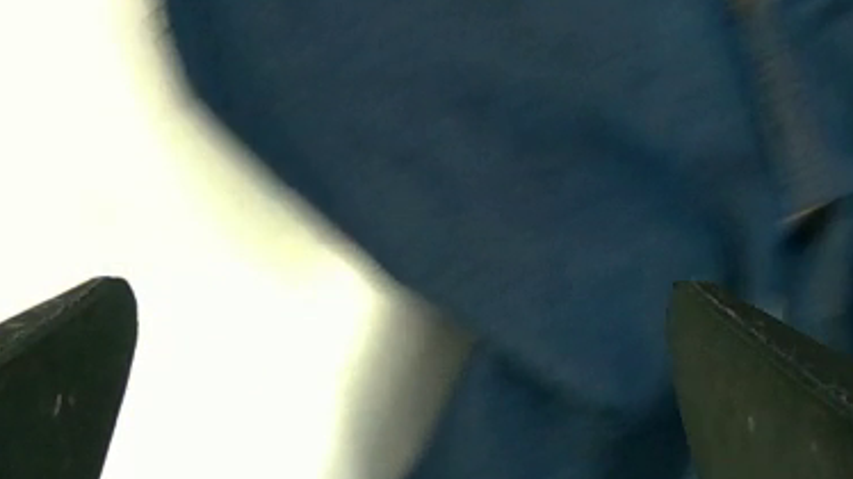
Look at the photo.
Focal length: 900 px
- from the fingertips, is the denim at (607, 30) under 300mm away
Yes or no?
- yes
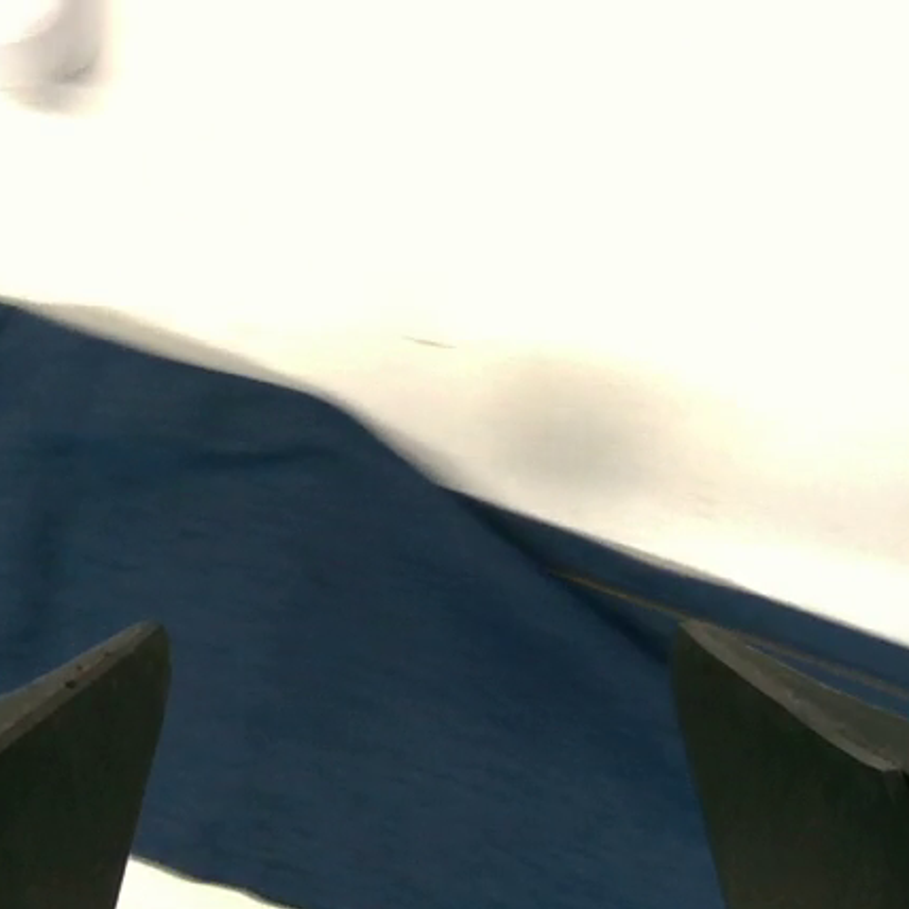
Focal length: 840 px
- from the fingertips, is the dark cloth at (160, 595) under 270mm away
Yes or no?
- yes
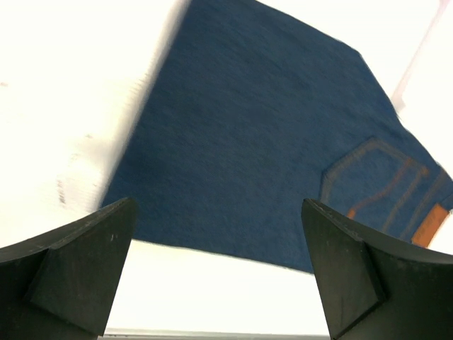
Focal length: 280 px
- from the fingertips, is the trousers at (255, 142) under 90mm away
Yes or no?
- no
